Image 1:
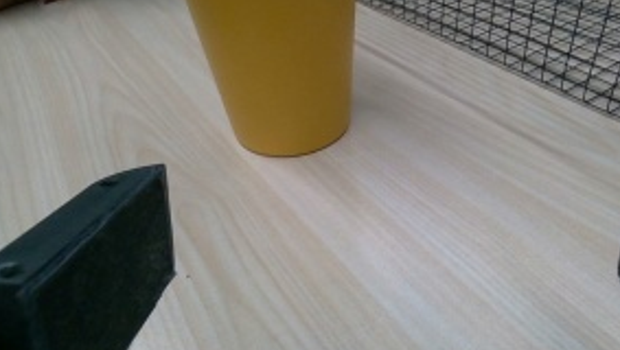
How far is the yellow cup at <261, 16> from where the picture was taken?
17.2 cm
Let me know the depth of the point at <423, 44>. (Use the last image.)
30.2 cm
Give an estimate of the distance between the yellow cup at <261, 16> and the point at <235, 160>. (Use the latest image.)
7.6 cm
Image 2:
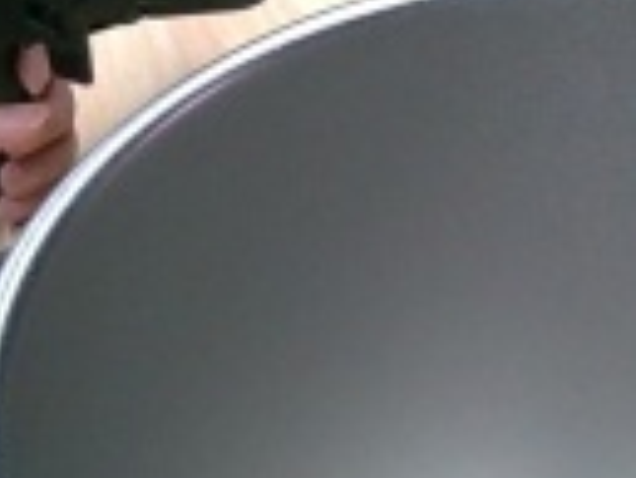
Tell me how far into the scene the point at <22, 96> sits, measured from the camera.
39.8 cm
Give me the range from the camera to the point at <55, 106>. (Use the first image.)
28.4 cm
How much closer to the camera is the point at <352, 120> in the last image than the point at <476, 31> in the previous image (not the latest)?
21.6 cm
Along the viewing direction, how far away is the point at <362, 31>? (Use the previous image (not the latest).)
32.7 cm
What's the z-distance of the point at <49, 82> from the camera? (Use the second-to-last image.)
30.8 cm
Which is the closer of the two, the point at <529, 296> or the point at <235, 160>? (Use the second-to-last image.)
The point at <529, 296>
